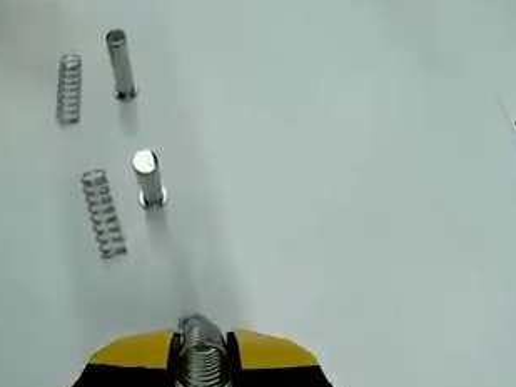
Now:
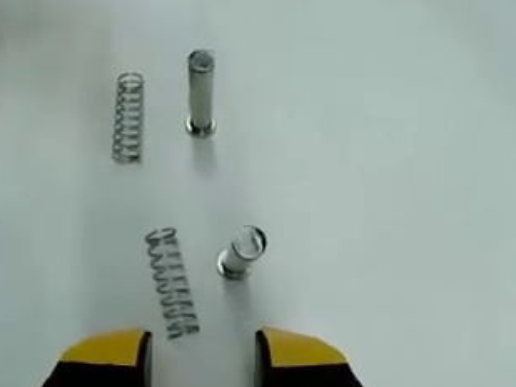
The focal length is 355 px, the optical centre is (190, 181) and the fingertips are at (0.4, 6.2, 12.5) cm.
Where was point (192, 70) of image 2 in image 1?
[110, 45]
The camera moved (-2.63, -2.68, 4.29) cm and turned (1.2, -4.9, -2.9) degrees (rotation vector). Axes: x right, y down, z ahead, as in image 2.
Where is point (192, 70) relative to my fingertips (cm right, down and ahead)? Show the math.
Same point in image 1: (110, 45)
Lens distortion: too large to triangulate
Depth by eye ≈ 14.6 cm
Right of the camera = (x - centre x) * depth / focal length = (192 - 190) * 14.6 / 355 = 0.1 cm
Down from the camera = (y - centre y) * depth / focal length = (70 - 181) * 14.6 / 355 = -4.6 cm
From the fingertips = (right, down, depth) - fingertips = (0.1, -4.6, 14.6) - (0.4, 6.2, 12.5) = (-0.3, -10.8, 2.1) cm
Between the fingers? no
